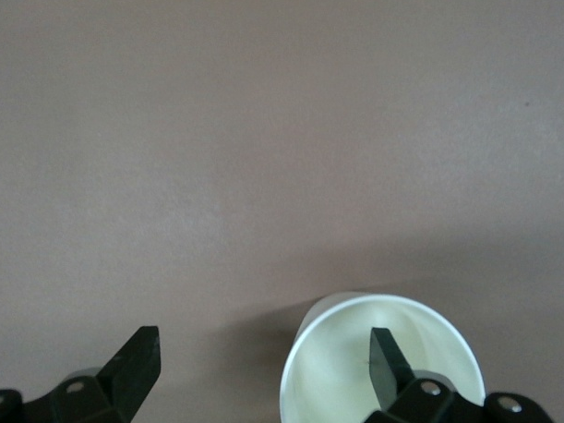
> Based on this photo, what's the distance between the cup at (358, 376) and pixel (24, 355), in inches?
8.0in
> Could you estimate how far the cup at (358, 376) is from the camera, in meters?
0.209m
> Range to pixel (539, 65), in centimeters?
22.4cm
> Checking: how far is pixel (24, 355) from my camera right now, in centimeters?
21.9cm
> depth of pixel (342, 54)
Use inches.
9.0in
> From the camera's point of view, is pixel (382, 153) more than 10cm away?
Yes
